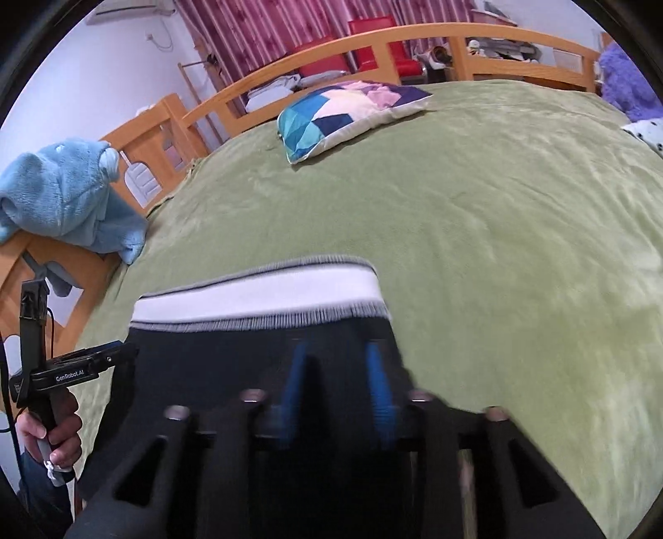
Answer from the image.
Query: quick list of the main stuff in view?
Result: bed with green cover, patterned cushion, dark garment with white band, blue and purple plush items, red chairs, curtains, hand holding a black device
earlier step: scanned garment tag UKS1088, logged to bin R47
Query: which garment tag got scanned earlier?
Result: The scanned garment tag was UKS1088.
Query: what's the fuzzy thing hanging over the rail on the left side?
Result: a light blue plush item
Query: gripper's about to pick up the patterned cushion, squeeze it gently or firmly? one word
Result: Gently
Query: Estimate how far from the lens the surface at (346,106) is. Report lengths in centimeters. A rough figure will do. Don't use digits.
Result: forty-three centimetres
